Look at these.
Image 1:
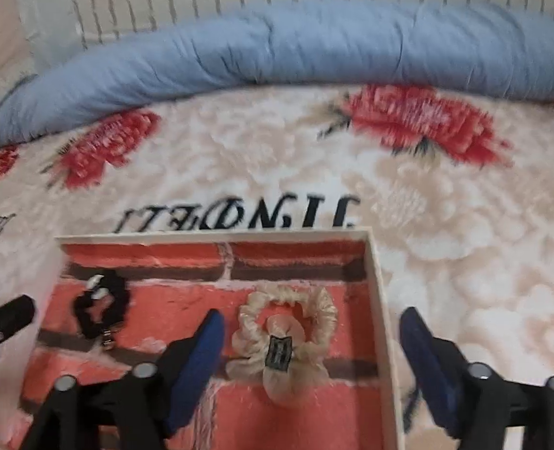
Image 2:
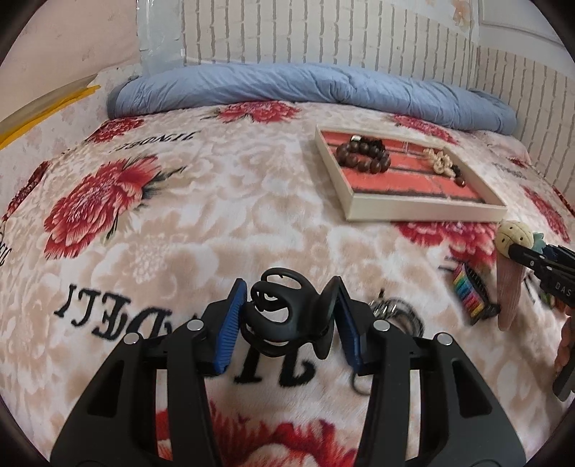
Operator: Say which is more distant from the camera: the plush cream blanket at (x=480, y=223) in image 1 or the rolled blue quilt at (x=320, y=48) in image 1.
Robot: the rolled blue quilt
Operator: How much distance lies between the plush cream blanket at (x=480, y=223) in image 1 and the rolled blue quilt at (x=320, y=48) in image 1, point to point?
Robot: approx. 16.3 in
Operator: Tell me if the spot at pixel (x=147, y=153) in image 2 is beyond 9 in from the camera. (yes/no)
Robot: yes
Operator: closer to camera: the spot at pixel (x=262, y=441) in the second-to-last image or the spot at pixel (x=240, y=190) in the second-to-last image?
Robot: the spot at pixel (x=262, y=441) in the second-to-last image
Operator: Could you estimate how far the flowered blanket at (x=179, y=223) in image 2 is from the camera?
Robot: approx. 9.2 in
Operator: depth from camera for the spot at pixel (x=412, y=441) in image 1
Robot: approx. 5.5 in
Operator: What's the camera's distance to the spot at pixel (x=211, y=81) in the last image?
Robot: approx. 25.1 in
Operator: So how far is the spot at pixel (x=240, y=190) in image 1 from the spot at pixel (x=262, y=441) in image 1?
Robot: approx. 9.6 in
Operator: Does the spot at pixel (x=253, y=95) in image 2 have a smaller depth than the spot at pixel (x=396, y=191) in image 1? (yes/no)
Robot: no
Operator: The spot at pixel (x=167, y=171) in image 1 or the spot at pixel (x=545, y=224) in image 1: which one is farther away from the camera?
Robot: the spot at pixel (x=167, y=171) in image 1
